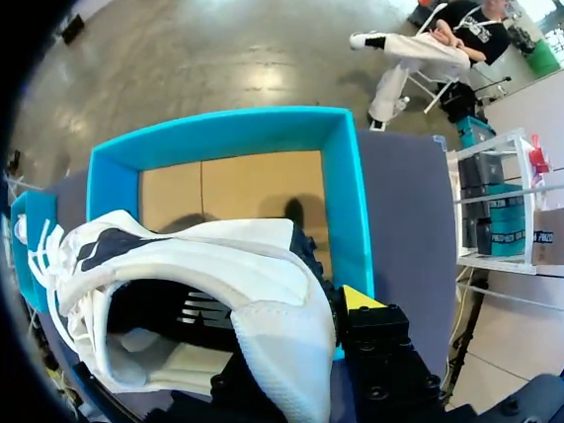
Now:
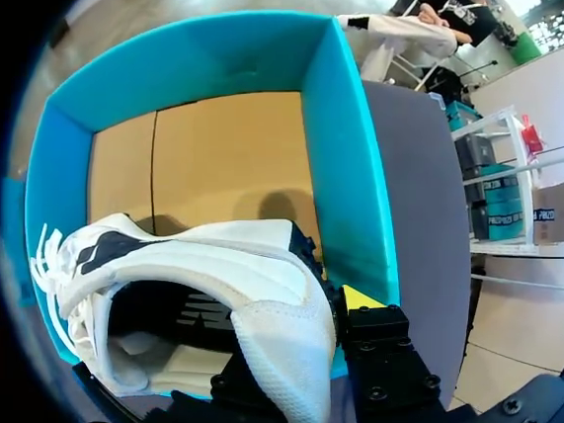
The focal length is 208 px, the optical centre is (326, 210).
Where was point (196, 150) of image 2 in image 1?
[238, 199]
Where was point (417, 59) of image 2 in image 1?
[433, 74]
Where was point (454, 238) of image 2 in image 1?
[440, 266]
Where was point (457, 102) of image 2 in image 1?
[471, 117]
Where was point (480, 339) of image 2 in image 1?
[477, 349]
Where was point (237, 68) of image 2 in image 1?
[269, 139]
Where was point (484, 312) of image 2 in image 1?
[483, 324]
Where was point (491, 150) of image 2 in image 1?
[500, 168]
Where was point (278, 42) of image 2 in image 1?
[301, 126]
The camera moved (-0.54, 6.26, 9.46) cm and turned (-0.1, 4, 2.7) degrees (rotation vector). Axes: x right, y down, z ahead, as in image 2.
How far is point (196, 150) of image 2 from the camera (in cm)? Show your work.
In image 1: (238, 199)
Lens distortion: too large to triangulate
Estimated depth ≈ 21.2 cm
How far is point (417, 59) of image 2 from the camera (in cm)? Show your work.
In image 1: (433, 74)
Lens distortion: too large to triangulate
Estimated depth ≈ 137.8 cm
